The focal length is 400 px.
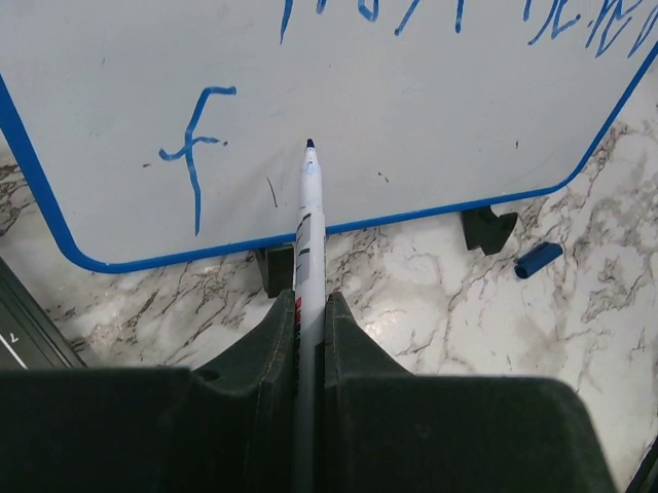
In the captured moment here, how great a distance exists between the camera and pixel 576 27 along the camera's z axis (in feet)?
0.600

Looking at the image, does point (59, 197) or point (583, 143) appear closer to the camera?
point (59, 197)

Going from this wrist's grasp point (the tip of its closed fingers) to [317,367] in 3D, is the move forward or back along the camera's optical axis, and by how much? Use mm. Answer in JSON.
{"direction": "back", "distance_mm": 41}

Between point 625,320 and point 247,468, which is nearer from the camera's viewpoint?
point 247,468

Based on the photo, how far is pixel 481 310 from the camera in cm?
27.2

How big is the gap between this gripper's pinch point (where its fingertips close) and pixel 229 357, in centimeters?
6.5

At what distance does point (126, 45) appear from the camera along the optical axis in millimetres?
123

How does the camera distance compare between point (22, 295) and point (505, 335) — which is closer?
point (22, 295)

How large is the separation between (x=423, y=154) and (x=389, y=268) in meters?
0.077

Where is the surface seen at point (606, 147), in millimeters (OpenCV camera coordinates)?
(246, -93, 356)

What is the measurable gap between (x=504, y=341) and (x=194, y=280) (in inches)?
8.11

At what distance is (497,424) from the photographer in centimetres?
3.2

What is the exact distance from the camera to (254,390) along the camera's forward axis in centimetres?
6.5

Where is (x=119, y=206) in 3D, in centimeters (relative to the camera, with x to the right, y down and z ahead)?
(-8.4, -1.8, 15.9)

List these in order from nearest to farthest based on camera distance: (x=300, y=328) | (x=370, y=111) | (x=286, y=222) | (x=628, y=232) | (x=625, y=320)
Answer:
(x=300, y=328) → (x=370, y=111) → (x=286, y=222) → (x=625, y=320) → (x=628, y=232)

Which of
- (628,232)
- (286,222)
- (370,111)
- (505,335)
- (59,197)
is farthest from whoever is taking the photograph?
(628,232)

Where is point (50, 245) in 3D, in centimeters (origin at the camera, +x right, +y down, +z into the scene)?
(-12.9, -0.3, 18.3)

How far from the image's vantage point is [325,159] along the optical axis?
181 millimetres

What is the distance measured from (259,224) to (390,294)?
97 mm

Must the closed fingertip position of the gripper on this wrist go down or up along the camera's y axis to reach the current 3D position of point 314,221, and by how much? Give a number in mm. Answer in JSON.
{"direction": "up", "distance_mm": 29}

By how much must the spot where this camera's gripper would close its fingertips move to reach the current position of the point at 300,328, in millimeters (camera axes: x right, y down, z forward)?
(-3, 4, -31)

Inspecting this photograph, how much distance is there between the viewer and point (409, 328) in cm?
24.8

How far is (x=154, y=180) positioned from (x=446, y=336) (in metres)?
0.193

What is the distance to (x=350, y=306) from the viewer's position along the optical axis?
235mm

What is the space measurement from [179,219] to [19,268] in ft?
0.250

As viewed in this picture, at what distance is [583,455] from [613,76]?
252 millimetres

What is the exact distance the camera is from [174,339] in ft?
0.644
